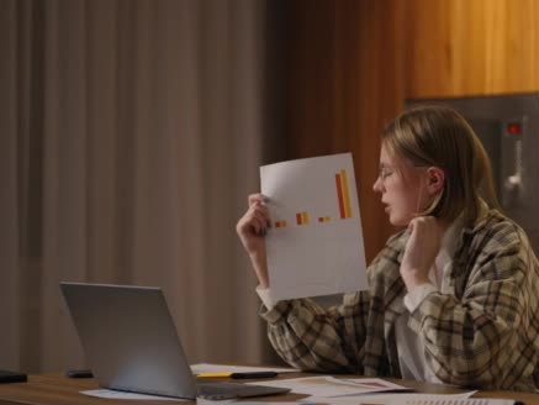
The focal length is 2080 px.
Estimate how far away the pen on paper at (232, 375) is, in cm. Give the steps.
Endpoints: (197, 376), (278, 374)
Actual span ≈ 16.1 cm
Span in pixels = √((278 - 197)² + (376 - 374)²) = 81 px
Depth = focal length · actual span / span in pixels = 2080 · 16.1 / 81 = 413.4 cm
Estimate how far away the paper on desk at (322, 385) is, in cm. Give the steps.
Endpoints: (255, 383), (397, 383)
Actual span ≈ 26.8 cm
Span in pixels = 397 - 255 = 142 px
Depth = focal length · actual span / span in pixels = 2080 · 26.8 / 142 = 392.6 cm
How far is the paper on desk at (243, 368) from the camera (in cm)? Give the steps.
Endpoints: (191, 370), (297, 369)
Actual span ≈ 21.6 cm
Span in pixels = √((297 - 191)² + (370 - 369)²) = 106 px
Depth = focal length · actual span / span in pixels = 2080 · 21.6 / 106 = 423.8 cm
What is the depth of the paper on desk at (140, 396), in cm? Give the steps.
Endpoints: (80, 391), (185, 400)
Actual span ≈ 19.8 cm
Span in pixels = √((185 - 80)² + (400 - 391)²) = 105 px
Depth = focal length · actual span / span in pixels = 2080 · 19.8 / 105 = 392.2 cm
